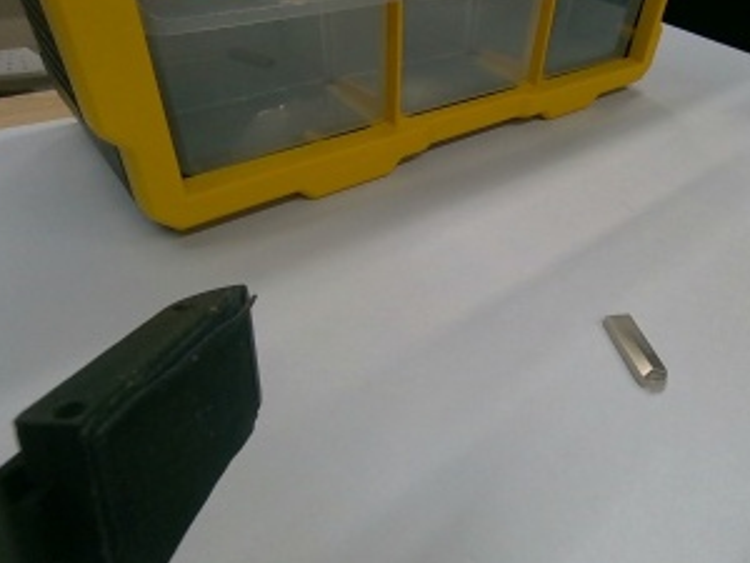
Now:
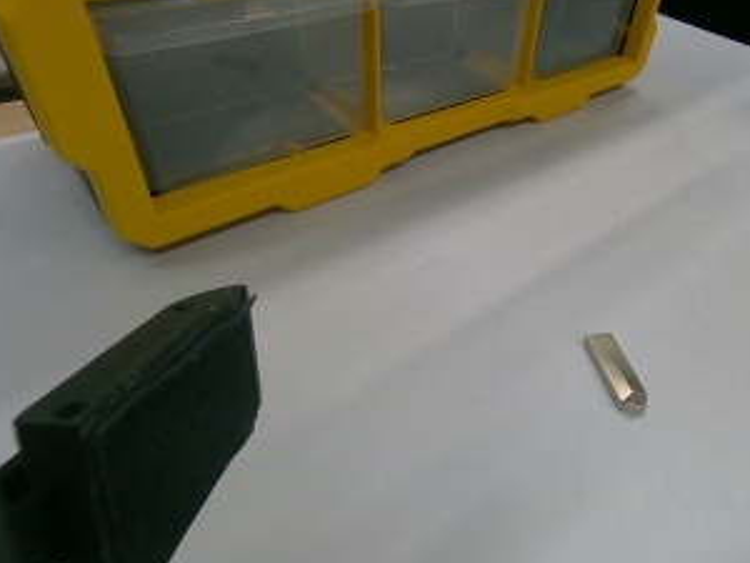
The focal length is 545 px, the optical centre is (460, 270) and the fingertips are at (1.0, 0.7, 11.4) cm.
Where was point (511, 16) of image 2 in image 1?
[523, 15]
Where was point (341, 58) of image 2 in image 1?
[359, 53]
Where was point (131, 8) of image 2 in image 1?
out of view
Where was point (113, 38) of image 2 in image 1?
[155, 19]
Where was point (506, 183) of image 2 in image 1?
[519, 176]
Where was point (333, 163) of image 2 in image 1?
[353, 152]
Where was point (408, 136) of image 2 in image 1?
[425, 128]
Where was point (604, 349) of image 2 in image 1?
[623, 328]
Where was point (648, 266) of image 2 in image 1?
[661, 254]
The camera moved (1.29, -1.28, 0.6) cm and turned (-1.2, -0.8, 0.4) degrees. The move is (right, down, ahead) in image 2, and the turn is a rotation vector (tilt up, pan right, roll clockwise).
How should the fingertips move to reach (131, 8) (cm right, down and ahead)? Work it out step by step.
Match in image 1: out of view, so can't triangulate
Depth by eye ≈ 18.9 cm
Right of the camera ≈ -11.6 cm
Down from the camera ≈ -9.2 cm
From the fingertips = (right, down, depth) − fingertips = (-11.6, -9.2, 18.9) − (1.0, 0.7, 11.4) = (-12.6, -9.9, 7.5) cm
Would closing now pinch that exact spot? no
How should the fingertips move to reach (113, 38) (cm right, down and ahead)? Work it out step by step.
Match in image 1: (155, 19)
Lens distortion: small
With the camera's turn undone = (155, 19) rotated by (1.2, 0.8, -0.4) degrees = (160, 9)
Disparity in x = 160 − 113 = 47 px
Pixels from centre = 160 − 460 = -300 px
Depth = (focal length × move right − pixels from centre × move ahead) / disparity = (545 × 1.29 − (-300) × 0.6) / 47 = (703.05 − (-180)) / 47 = 883.05 / 47 = 18.8 cm
Right of the camera ≈ -12.1 cm
Down from the camera ≈ -8.1 cm
From the fingertips = (right, down, depth) − fingertips = (-12.1, -8.1, 18.8) − (1.0, 0.7, 11.4) = (-13.1, -8.8, 7.4) cm
Would closing now pinch that exact spot? no
